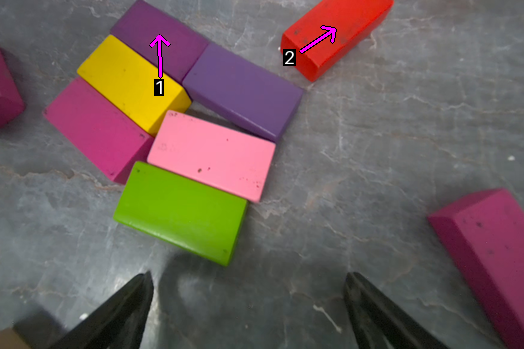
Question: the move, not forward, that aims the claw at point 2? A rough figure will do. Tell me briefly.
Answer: 5 cm right and 10 cm up, roughly.

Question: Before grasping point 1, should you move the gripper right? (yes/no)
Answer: no

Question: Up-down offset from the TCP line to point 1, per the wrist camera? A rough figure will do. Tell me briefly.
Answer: Should be 10 cm up.

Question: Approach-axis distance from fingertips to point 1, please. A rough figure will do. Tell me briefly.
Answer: Roughly 8 cm.

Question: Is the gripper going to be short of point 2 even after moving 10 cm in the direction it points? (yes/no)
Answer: no

